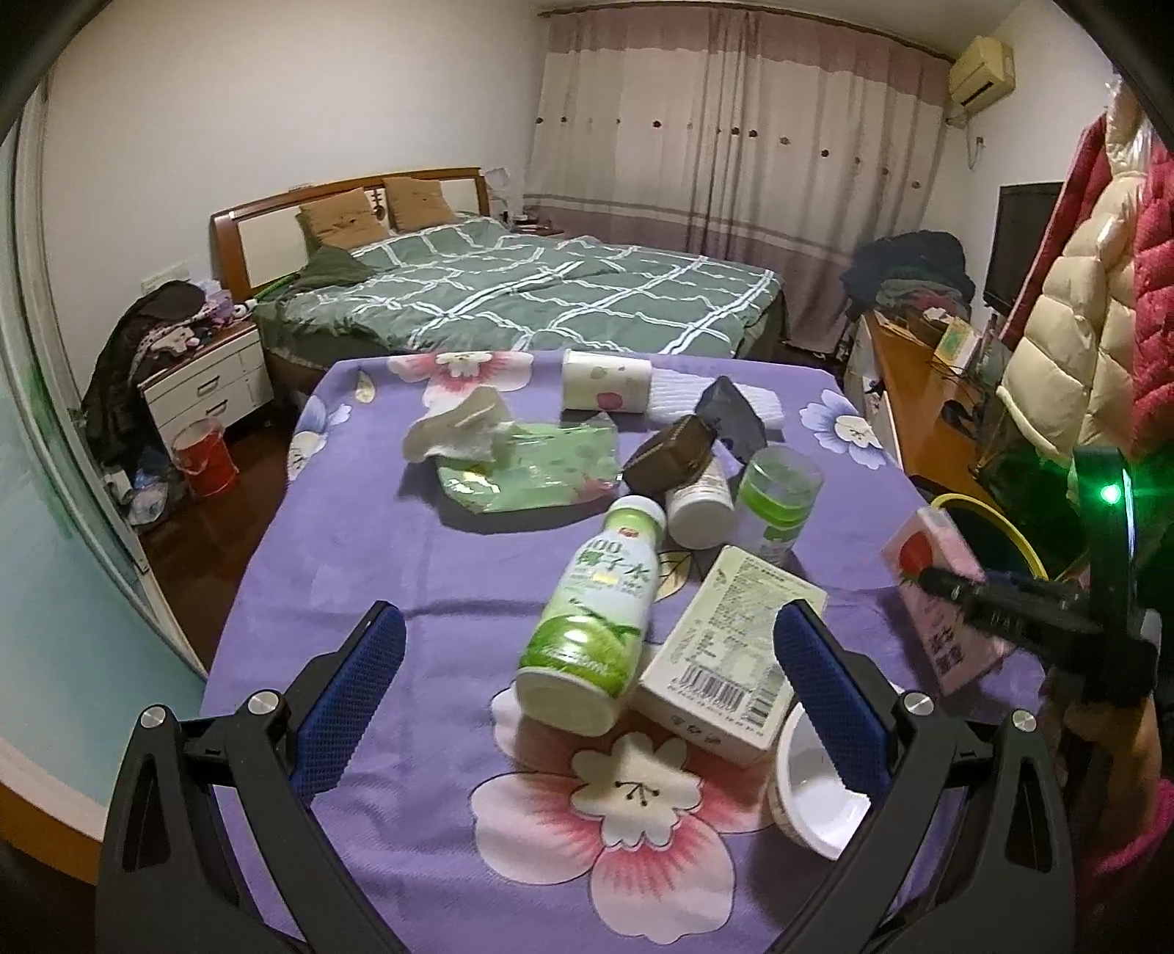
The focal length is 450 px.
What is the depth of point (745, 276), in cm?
186.1
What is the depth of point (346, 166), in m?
1.778
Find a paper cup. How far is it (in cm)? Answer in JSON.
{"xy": [596, 382], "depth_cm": 42.1}
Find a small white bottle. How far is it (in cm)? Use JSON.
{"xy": [698, 508], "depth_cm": 29.2}
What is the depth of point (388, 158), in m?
1.973
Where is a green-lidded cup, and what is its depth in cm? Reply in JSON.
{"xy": [780, 481], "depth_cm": 26.9}
